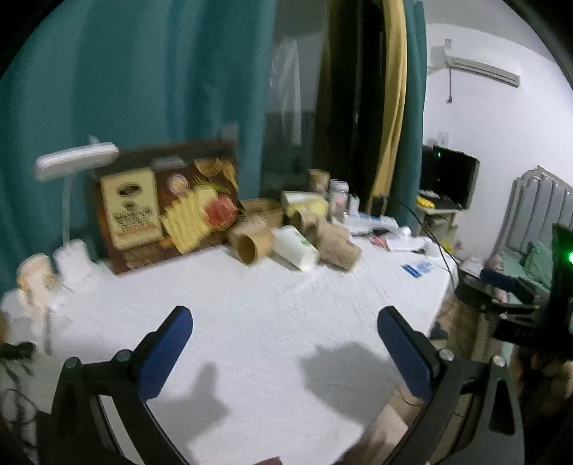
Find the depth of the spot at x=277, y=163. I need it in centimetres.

142.9 cm.

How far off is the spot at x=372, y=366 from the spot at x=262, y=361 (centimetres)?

15.5 cm.

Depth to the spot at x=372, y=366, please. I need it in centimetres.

25.9 cm.

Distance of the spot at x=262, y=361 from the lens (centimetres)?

26.6 cm.

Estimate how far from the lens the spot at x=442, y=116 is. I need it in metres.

1.413 m.

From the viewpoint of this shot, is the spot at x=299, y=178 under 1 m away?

No.

